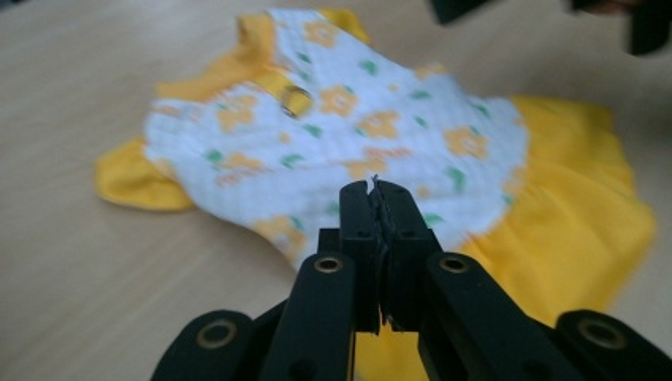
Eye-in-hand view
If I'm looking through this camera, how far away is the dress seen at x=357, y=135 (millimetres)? 233 millimetres.
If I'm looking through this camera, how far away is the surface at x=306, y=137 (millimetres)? 234 millimetres.
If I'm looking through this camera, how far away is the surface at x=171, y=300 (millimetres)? 186 millimetres.
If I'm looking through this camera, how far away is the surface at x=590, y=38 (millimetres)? 310 millimetres.
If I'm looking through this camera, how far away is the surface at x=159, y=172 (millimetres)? 217 millimetres.
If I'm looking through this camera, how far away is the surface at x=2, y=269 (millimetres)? 196 millimetres.
